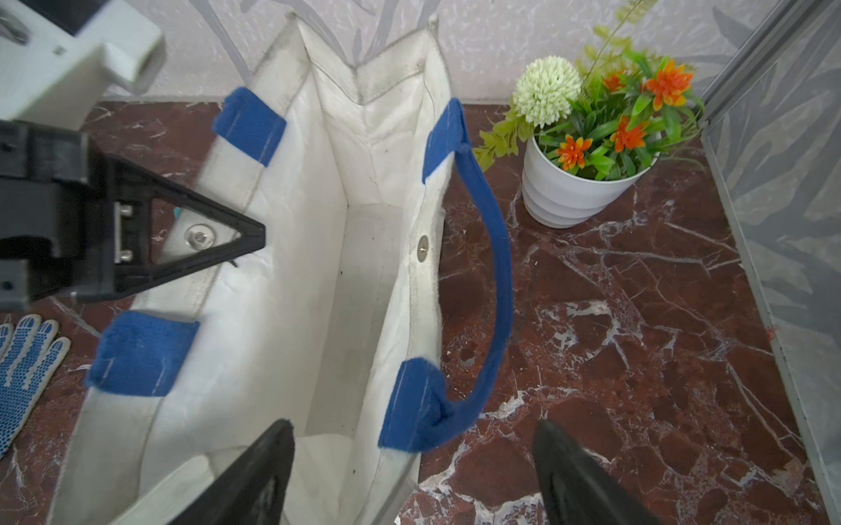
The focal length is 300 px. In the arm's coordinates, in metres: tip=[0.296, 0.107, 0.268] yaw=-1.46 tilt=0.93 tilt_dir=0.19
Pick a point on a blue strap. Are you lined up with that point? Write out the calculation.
Blue strap: at (246, 123)
Going straight down, the gripper lands at: (420, 430)
Error right in the picture ≈ -0.114 m
Error up in the picture ≈ 0.171 m
Picture right, in the arm's axes = (cos(yaw), sin(yaw)) = (cos(-1.46), sin(-1.46)) = (0.111, -0.994)
Picture up, in the arm's axes = (-sin(yaw), cos(yaw)) = (0.994, 0.111)
Move = error right · picture right + error up · picture up = -0.114 · (0.111, -0.994) + 0.171 · (0.994, 0.111) = (0.157, 0.132) m
New position = tip + move = (0.296, 0.107) + (0.157, 0.132) = (0.453, 0.239) m
Length of the move = √(0.157² + 0.132²) = 0.205 m
Lined up (within 0.02 m)? 0.205 ≥ 0.02, so no
